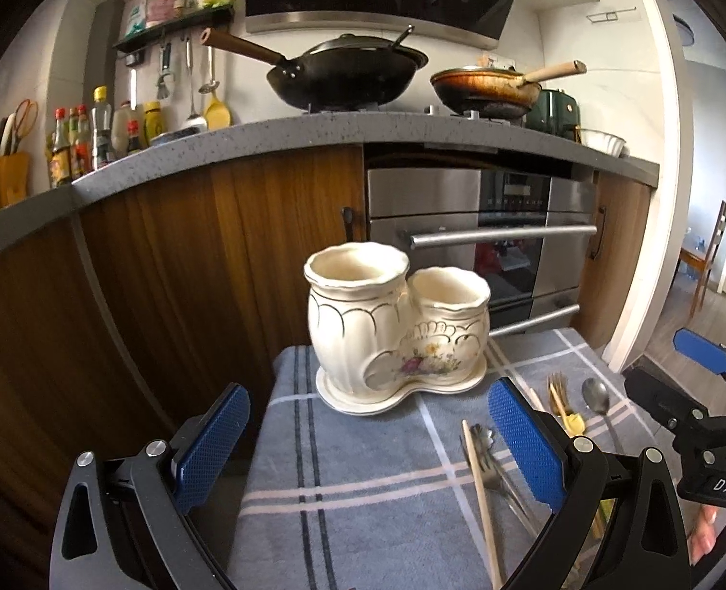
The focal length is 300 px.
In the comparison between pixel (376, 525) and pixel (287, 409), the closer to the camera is pixel (376, 525).
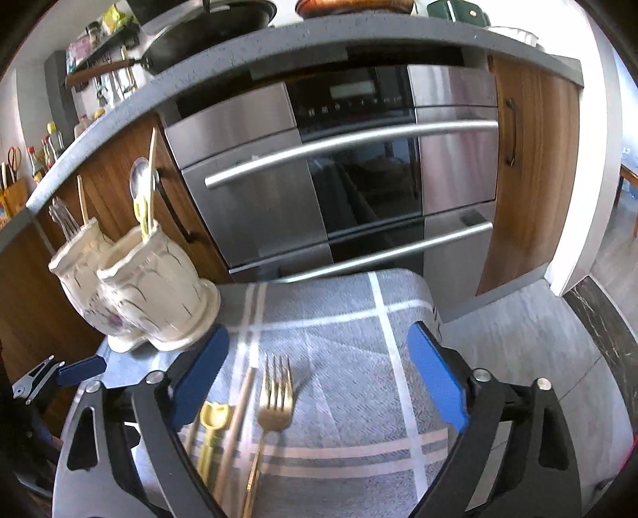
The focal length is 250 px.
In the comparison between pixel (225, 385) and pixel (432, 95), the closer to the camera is pixel (225, 385).
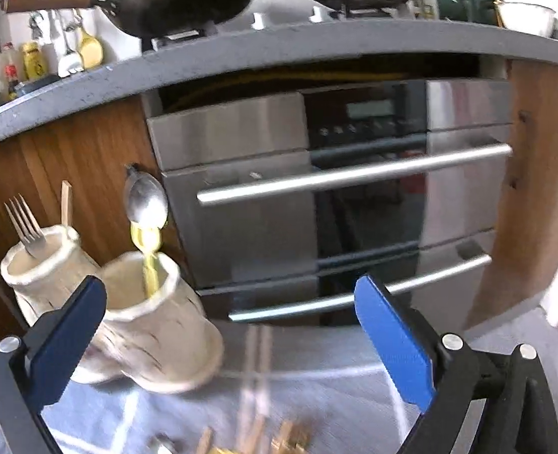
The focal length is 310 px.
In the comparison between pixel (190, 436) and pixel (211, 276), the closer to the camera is pixel (190, 436).
